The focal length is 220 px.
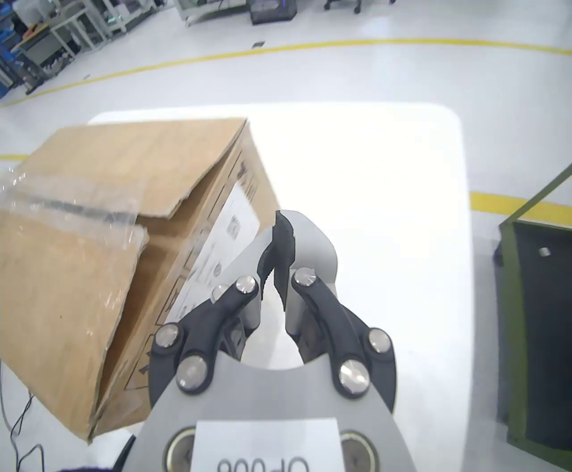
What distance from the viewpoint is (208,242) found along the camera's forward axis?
0.160m

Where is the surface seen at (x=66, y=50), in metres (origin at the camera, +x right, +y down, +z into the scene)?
(-3.812, -3.187, 3.411)

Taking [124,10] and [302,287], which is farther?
[124,10]

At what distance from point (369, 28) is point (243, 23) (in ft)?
4.814

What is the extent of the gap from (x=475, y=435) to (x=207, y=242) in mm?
983

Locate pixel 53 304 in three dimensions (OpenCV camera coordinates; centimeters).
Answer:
(-15.5, 5.3, 13.7)

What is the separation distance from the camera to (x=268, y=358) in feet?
0.809

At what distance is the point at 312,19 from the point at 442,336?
281.5cm

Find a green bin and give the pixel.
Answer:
[531, 330]

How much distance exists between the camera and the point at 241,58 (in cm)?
190.8

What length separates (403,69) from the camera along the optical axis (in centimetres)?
137.4

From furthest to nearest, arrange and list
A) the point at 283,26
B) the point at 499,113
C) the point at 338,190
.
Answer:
the point at 283,26 → the point at 499,113 → the point at 338,190

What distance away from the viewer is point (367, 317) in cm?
24.0

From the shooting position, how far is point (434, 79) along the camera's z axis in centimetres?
127.3

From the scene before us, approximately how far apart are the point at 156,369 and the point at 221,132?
0.565 ft

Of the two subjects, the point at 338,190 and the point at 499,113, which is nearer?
the point at 338,190

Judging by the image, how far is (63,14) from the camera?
2999mm

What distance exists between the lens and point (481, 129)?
1.030 meters
